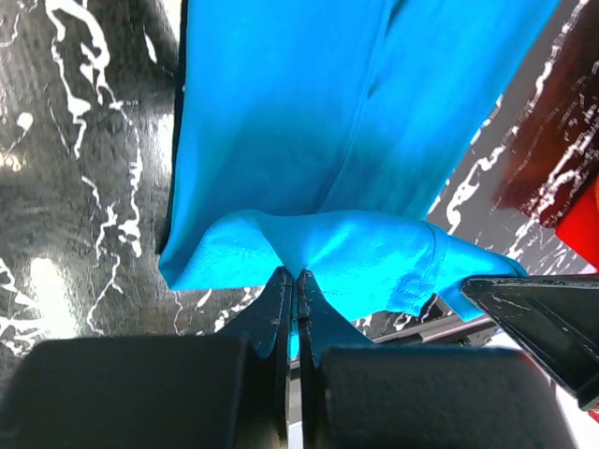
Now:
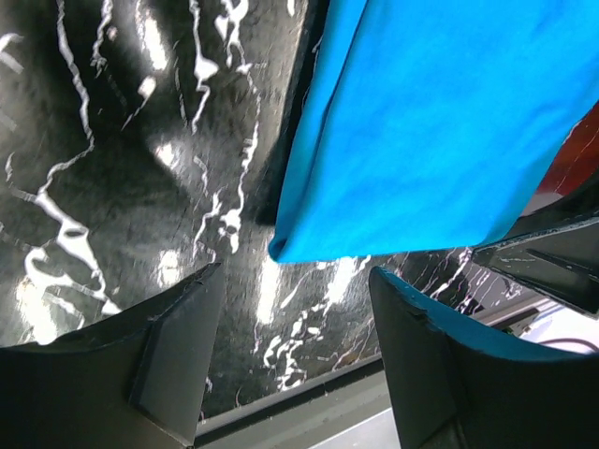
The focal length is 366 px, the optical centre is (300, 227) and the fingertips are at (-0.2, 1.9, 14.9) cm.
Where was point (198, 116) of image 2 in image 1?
[79, 144]
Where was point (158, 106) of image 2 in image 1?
[39, 135]
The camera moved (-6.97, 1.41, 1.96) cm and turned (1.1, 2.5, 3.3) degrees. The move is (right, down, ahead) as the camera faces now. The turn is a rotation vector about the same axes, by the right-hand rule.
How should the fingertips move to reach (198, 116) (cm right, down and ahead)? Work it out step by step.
Match in image 1: (79, 144)
Lens distortion: small
Corrected for the turn = (79, 144) rotated by (-1.1, -2.5, -3.3) degrees = (53, 163)
Parallax in x = 53 - 198 = -145 px
Pixels from centre = 53 - 300 = -247 px
Depth = (focal length · move right - pixels from centre · move ahead) / parallax = (366 · (-6.97) - (-247) · 1.96) / (-145) = (-2551.02 - (-484.12)) / (-145) = -2066.9 / (-145) = 14.3 cm
Right of the camera = (x - centre x) · depth / focal length = (198 - 300) · 14.3 / 366 = -4.0 cm
Down from the camera = (y - centre y) · depth / focal length = (116 - 227) · 14.3 / 366 = -4.3 cm
From the fingertips = (right, down, depth) - fingertips = (-4.0, -4.3, 14.3) - (-0.2, 1.9, 14.9) = (-3.8, -6.2, -0.6) cm
Between the fingers? no
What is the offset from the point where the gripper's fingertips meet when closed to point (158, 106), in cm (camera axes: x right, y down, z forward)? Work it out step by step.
Match in image 1: (39, 135)
Lens distortion: small
Corrected for the turn = (39, 135) rotated by (-1.1, -2.5, -3.3) degrees = (10, 156)
Parallax in x = 10 - 158 = -148 px
Pixels from centre = 10 - 300 = -290 px
Depth = (focal length · move right - pixels from centre · move ahead) / parallax = (366 · (-6.97) - (-290) · 1.96) / (-148) = (-2551.02 - (-568.4)) / (-148) = -1982.62 / (-148) = 13.4 cm
Right of the camera = (x - centre x) · depth / focal length = (158 - 300) · 13.4 / 366 = -5.2 cm
Down from the camera = (y - centre y) · depth / focal length = (106 - 227) · 13.4 / 366 = -4.4 cm
From the fingertips = (right, down, depth) - fingertips = (-5.2, -4.4, 13.4) - (-0.2, 1.9, 14.9) = (-5.0, -6.3, -1.5) cm
Between the fingers? no
